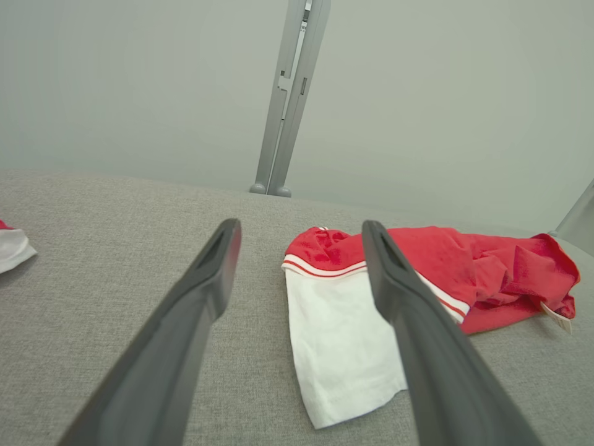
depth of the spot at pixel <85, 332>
19.6 cm
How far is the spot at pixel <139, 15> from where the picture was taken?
51.7 cm
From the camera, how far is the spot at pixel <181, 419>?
6.2 cm
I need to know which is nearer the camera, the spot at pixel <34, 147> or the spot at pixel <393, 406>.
the spot at pixel <393, 406>
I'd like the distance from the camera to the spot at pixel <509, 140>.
78.7 cm
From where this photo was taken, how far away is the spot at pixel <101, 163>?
64.3 cm
